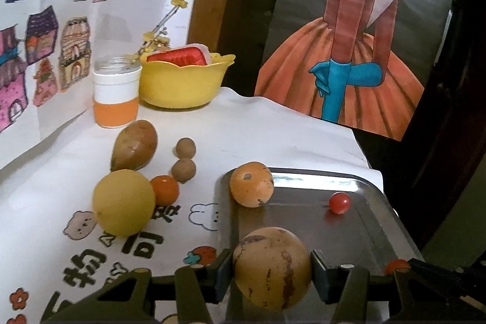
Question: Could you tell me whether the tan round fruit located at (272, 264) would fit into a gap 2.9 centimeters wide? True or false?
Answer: False

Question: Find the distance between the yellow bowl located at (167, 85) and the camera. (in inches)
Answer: 14.8 inches

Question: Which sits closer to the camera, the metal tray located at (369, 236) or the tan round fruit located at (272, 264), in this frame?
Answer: The tan round fruit

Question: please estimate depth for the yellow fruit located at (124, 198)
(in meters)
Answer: 0.175 meters

